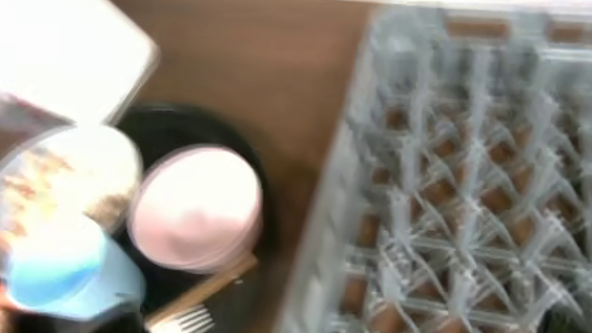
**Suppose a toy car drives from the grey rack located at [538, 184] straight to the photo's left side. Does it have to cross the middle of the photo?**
yes

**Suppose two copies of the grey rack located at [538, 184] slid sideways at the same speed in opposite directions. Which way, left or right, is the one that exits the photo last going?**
left

